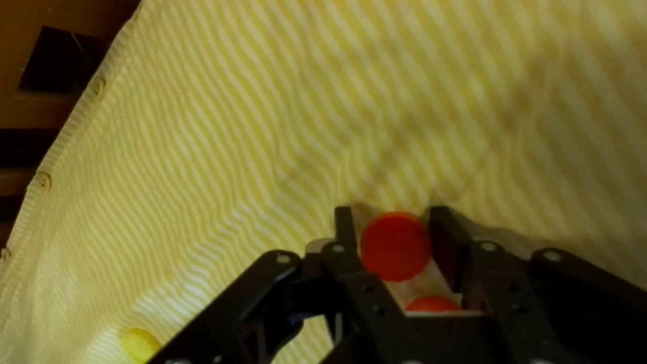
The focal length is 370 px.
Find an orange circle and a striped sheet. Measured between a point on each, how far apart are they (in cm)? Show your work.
Orange circle: pixel (396, 240), depth: about 15.4 cm
Striped sheet: pixel (270, 111), depth: about 18.9 cm
Difference across the image: about 8.3 cm
Depth difference = 18.9 - 15.4 = 3.5 cm
Distance = sqrt(difference across the image^2 + depth difference^2) = sqrt(8.3^2 + 3.5^2) = 9.0 cm
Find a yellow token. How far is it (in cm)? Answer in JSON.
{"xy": [140, 344], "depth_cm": 27.6}
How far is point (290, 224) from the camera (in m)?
0.193
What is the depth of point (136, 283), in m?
0.265
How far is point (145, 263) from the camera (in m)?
0.259
